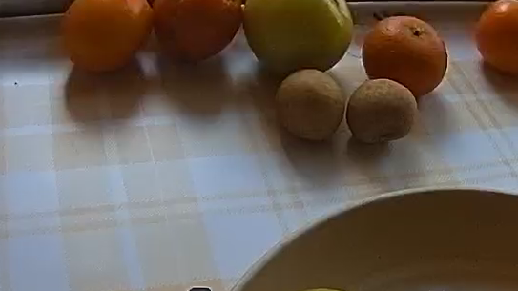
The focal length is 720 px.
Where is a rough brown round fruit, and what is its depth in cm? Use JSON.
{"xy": [383, 110], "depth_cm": 28.3}
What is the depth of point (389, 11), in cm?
37.1
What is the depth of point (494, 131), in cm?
31.4
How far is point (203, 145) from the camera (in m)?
0.271
